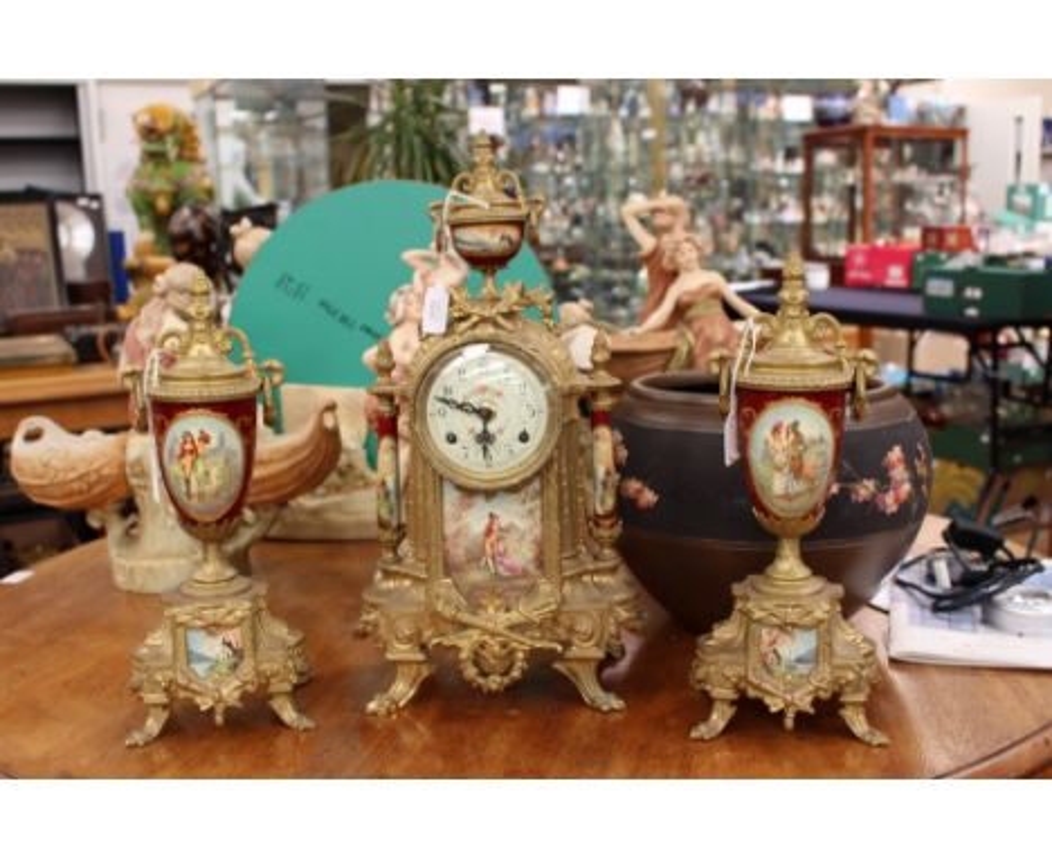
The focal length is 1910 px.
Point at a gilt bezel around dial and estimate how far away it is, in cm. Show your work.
Location: (486, 416)
Opposite edges: (432, 364), (531, 475)
Size in pixels = √((531 - 432)² + (475 - 364)²) = 149 px
True size ≈ 10.4 cm
Distance = focal length × true size / size in pixels = 1910 × 10.4 / 149 = 133.3 cm
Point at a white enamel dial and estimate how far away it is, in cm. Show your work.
Location: (486, 412)
Opposite edges: (477, 344), (495, 477)
Size in pixels = √((495 - 477)² + (477 - 344)²) = 134 px
True size ≈ 9.4 cm
Distance = focal length × true size / size in pixels = 1910 × 9.4 / 134 = 134.0 cm
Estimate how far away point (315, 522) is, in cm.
182.1
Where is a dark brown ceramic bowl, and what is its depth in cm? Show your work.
Location: (722, 513)
Opposite edges: (623, 497), (927, 501)
Size in pixels = √((927 - 623)² + (501 - 497)²) = 304 px
True size ≈ 22.5 cm
Distance = focal length × true size / size in pixels = 1910 × 22.5 / 304 = 141.4 cm
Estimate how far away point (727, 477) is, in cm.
139.0
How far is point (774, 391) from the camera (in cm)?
128.8
